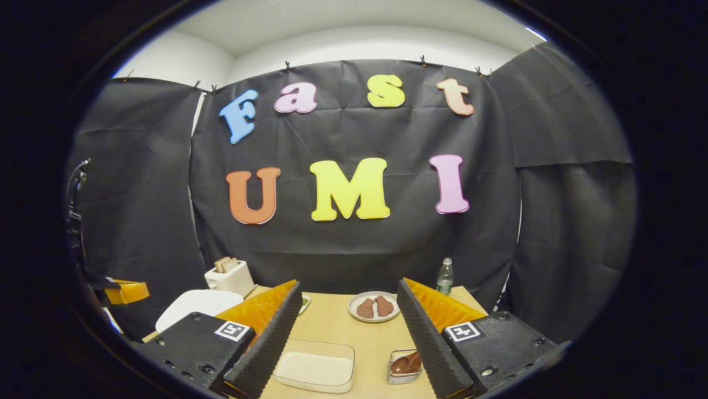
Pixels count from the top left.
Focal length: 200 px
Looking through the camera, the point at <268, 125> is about 89.3 cm away.
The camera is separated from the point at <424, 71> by 91.7 cm.
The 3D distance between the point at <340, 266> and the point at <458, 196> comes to 67.8 cm.
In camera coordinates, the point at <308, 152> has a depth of 91.0 cm.
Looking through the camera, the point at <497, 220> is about 81.0 cm away.
